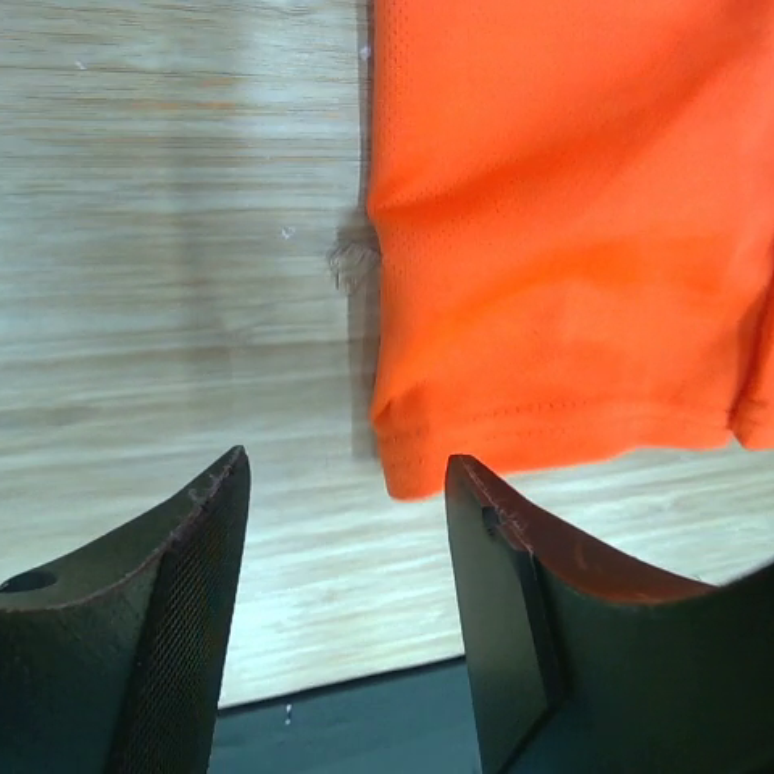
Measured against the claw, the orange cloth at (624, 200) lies right.
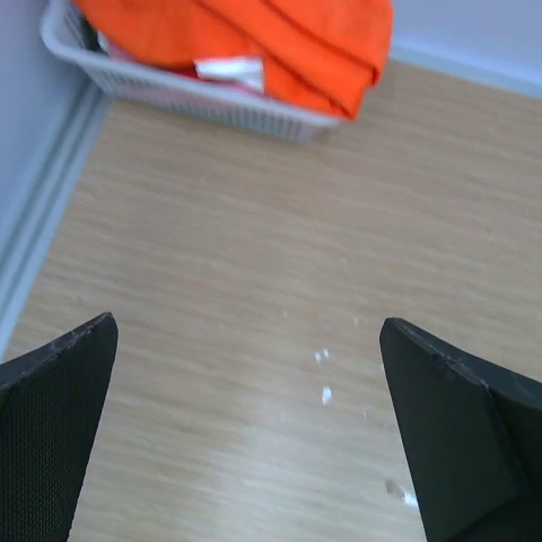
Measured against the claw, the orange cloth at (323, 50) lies right.
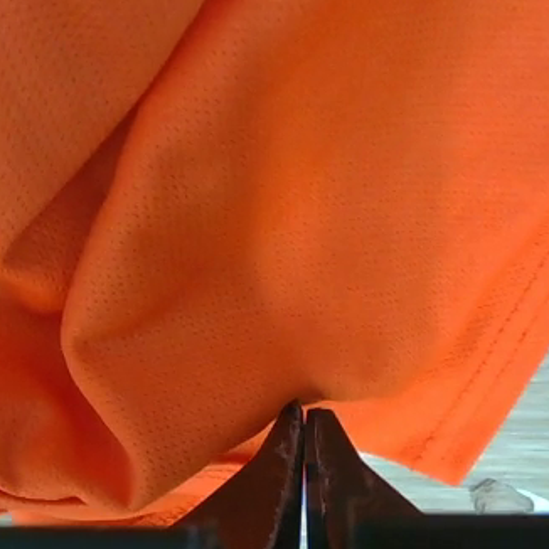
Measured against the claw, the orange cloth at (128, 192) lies left.
